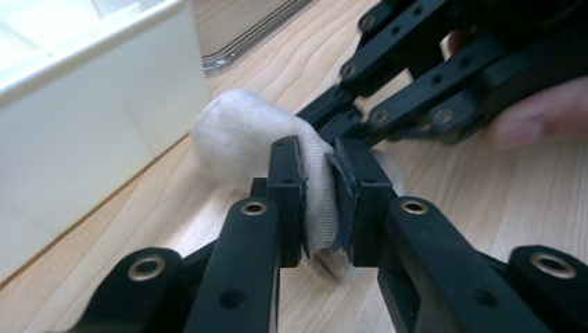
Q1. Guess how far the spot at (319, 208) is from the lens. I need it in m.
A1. 0.083 m

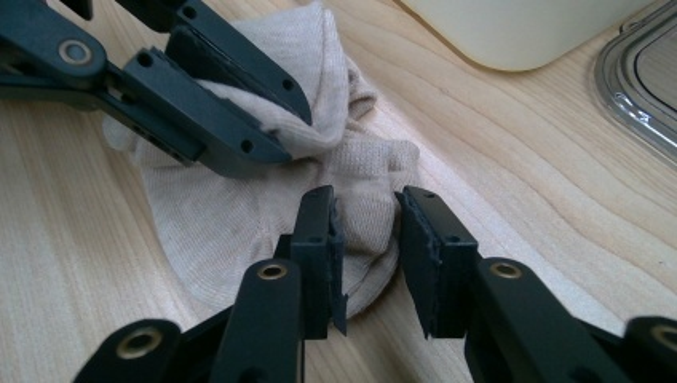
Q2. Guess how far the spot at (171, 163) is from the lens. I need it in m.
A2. 0.114 m

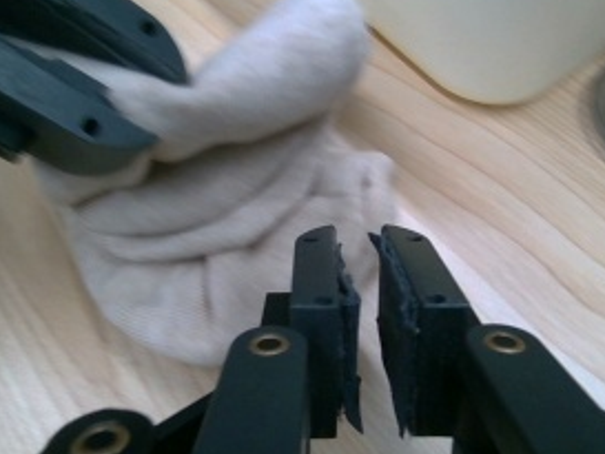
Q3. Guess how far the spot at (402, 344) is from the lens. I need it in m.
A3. 0.068 m

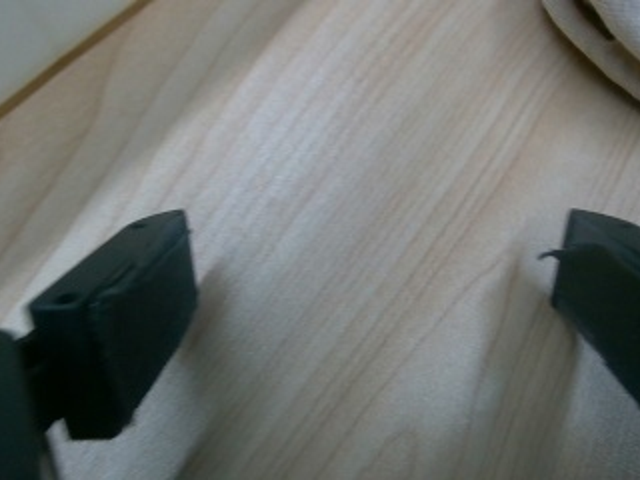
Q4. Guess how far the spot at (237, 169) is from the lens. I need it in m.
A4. 0.115 m

